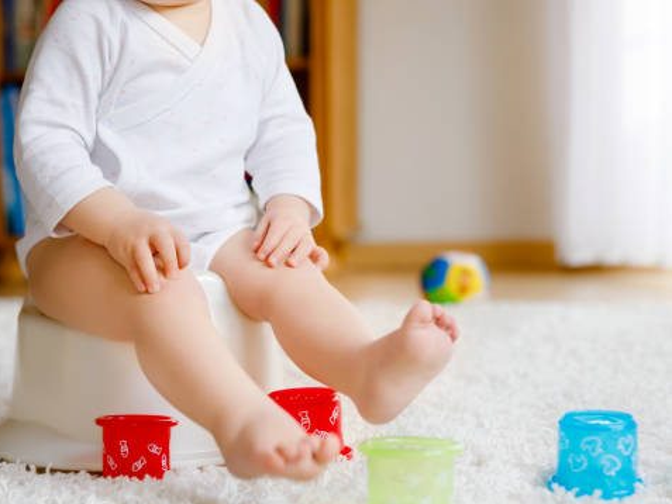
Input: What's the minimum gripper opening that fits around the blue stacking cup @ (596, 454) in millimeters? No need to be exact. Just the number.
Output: 69
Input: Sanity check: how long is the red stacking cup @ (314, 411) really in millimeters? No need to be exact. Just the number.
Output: 80
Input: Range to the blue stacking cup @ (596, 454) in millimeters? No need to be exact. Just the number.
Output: 1116
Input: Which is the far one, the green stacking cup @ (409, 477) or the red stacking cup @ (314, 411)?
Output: red stacking cup
